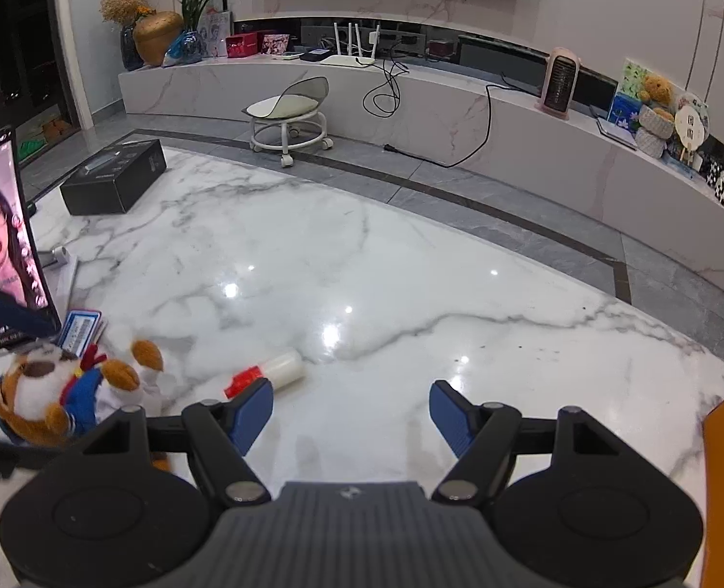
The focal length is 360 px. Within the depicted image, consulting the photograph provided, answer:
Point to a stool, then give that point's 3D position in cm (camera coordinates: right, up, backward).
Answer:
(287,115), at (-24.5, 59.3, -108.6)

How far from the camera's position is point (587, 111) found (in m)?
1.089

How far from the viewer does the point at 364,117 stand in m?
1.252

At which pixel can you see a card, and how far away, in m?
(81,333), 0.205 m

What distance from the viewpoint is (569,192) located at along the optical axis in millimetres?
1072

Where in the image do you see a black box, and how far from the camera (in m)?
(112,176), 0.298 m

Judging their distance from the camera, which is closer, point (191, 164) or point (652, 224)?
point (191, 164)

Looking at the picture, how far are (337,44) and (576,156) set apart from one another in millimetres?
1014

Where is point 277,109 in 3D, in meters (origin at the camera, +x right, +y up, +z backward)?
(-0.270, 0.602, -1.052)

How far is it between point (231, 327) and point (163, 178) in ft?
0.860

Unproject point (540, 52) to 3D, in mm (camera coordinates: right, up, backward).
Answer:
(675, 907, -1014)

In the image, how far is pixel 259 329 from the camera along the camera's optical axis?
0.765ft

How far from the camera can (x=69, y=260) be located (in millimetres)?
262

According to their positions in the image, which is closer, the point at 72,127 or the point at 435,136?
the point at 435,136

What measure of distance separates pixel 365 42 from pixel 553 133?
2.677ft

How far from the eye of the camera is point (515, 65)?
111.2 cm

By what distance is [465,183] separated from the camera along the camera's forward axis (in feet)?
3.802

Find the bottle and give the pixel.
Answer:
(270, 372)

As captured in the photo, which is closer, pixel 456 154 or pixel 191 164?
pixel 191 164

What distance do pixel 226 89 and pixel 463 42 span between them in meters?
1.073

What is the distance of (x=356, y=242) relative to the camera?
0.979 feet

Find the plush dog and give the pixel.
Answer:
(54, 391)
